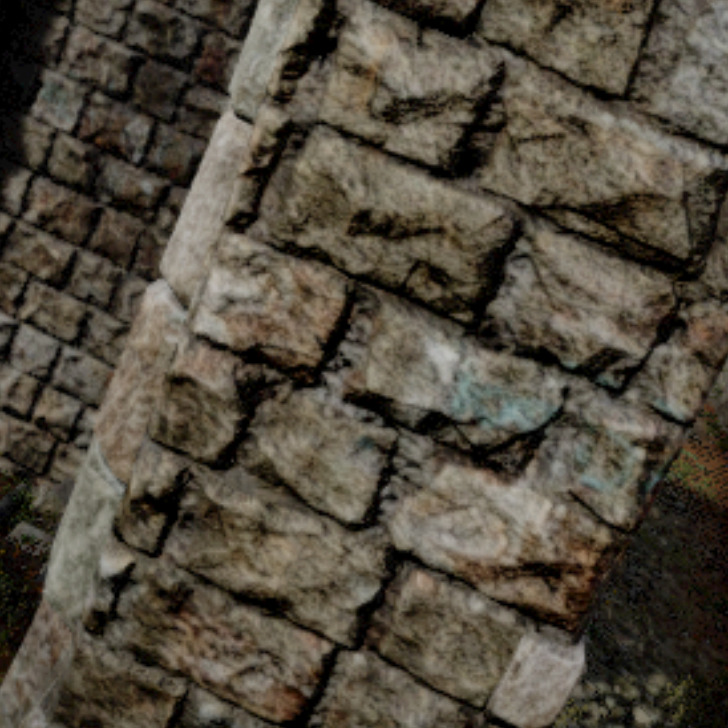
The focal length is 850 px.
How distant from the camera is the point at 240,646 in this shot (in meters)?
2.65

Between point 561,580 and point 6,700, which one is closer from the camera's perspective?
point 561,580

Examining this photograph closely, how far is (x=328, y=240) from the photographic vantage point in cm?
213

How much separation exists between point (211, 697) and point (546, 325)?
1489 mm

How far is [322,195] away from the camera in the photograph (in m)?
2.08

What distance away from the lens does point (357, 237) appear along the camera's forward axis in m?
2.11

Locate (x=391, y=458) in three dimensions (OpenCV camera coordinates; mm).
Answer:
(84, 227, 2322)

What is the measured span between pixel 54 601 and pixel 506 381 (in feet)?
6.20

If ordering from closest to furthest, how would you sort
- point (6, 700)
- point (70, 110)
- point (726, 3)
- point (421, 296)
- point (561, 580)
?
point (726, 3) → point (421, 296) → point (561, 580) → point (6, 700) → point (70, 110)

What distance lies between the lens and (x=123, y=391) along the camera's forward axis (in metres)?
2.89

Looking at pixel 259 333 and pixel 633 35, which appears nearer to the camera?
pixel 633 35

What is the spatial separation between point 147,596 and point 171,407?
1.93 ft

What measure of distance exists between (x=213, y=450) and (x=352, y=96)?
103cm

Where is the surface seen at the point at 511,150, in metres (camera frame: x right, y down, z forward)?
(0.35, -0.51, 1.94)

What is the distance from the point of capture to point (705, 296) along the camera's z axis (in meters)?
1.98

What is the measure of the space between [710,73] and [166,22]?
6234 millimetres

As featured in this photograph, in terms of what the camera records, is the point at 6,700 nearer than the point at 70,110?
Yes

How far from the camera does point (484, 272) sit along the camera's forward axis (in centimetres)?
207

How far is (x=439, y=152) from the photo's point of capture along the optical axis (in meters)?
1.98

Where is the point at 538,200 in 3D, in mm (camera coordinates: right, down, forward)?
(420, -395, 1975)

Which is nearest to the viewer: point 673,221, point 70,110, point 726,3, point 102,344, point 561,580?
point 726,3

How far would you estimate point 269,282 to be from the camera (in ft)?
7.23

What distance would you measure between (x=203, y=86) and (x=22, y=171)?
1.93m
